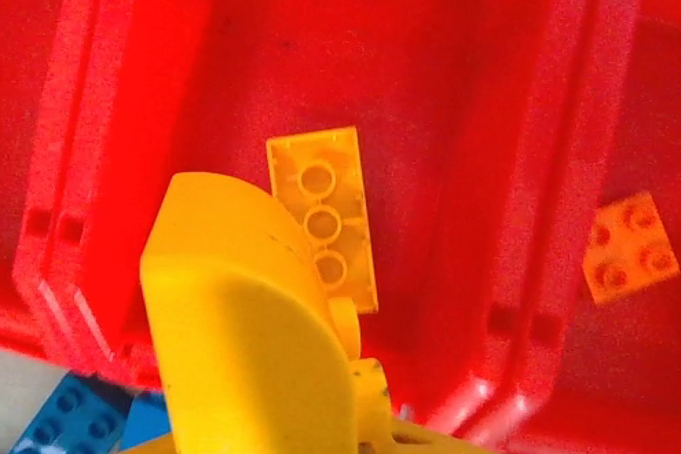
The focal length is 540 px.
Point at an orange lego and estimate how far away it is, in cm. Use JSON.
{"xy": [629, 256], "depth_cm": 19.6}
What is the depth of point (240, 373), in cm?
5.1
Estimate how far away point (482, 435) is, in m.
0.154
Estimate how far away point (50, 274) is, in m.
0.145
